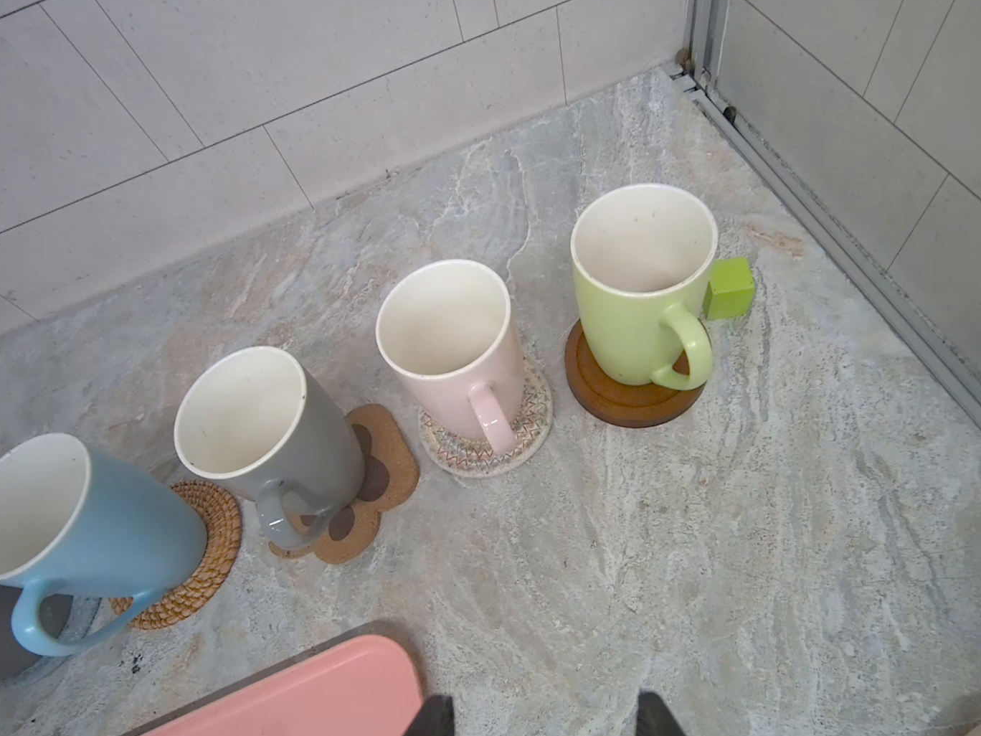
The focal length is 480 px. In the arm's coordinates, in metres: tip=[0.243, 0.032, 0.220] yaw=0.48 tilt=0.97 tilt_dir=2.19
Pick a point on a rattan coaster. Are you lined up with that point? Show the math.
Rattan coaster: at (219, 523)
Going straight down, the gripper lands at: (607, 717)
Error right in the image ≈ -0.289 m
Error up in the image ≈ 0.120 m
Image right, in the arm's axes = (cos(yaw), sin(yaw)) = (cos(0.48), sin(0.48)) = (0.887, 0.462)
Image up, in the arm's axes = (-sin(yaw), cos(yaw)) = (-0.462, 0.887)
Move = error right × image right + error up × image up = -0.289 × (0.887, 0.462) + 0.120 × (-0.462, 0.887) = (-0.312, -0.027) m
New position = tip + move = (0.243, 0.032) + (-0.312, -0.027) = (-0.069, 0.005) m
Length of the move = √((-0.312)² + (-0.027)²) = 0.313 m
Lined up (within 0.02 m)? 0.313 ≥ 0.02, so no
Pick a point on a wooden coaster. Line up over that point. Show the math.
Wooden coaster: at (617, 403)
Going straight down, the gripper lands at: (607, 717)
Error right in the image ≈ 0.018 m
Error up in the image ≈ 0.189 m
Image right, in the arm's axes = (cos(yaw), sin(yaw)) = (cos(0.48), sin(0.48)) = (0.887, 0.462)
Image up, in the arm's axes = (-sin(yaw), cos(yaw)) = (-0.462, 0.887)
Move = error right × image right + error up × image up = 0.018 × (0.887, 0.462) + 0.189 × (-0.462, 0.887) = (-0.071, 0.176) m
New position = tip + move = (0.243, 0.032) + (-0.071, 0.176) = (0.172, 0.208) m
Length of the move = √((-0.071)² + 0.176²) = 0.190 m
Already lined up (within 0.02 m)? 0.190 ≥ 0.02, so no
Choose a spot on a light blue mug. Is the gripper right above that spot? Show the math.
Light blue mug: at (91, 544)
Going straight down, the gripper lands at: (607, 717)
Error right in the image ≈ -0.284 m
Error up in the image ≈ 0.079 m
Image right, in the arm's axes = (cos(yaw), sin(yaw)) = (cos(0.48), sin(0.48)) = (0.887, 0.462)
Image up, in the arm's axes = (-sin(yaw), cos(yaw)) = (-0.462, 0.887)
Move = error right × image right + error up × image up = -0.284 × (0.887, 0.462) + 0.079 × (-0.462, 0.887) = (-0.288, -0.061) m
New position = tip + move = (0.243, 0.032) + (-0.288, -0.061) = (-0.045, -0.029) m
Length of the move = √((-0.288)² + (-0.061)²) = 0.294 m
Lined up (within 0.02 m)? 0.294 ≥ 0.02, so no
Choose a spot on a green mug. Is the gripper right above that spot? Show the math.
Green mug: at (645, 236)
Going straight down, the gripper lands at: (607, 717)
Error right in the image ≈ 0.045 m
Error up in the image ≈ 0.260 m
Image right, in the arm's axes = (cos(yaw), sin(yaw)) = (cos(0.48), sin(0.48)) = (0.887, 0.462)
Image up, in the arm's axes = (-sin(yaw), cos(yaw)) = (-0.462, 0.887)
Move = error right × image right + error up × image up = 0.045 × (0.887, 0.462) + 0.260 × (-0.462, 0.887) = (-0.080, 0.251) m
New position = tip + move = (0.243, 0.032) + (-0.080, 0.251) = (0.163, 0.283) m
Length of the move = √((-0.080)² + 0.251²) = 0.263 m
Lined up (within 0.02 m)? 0.263 ≥ 0.02, so no
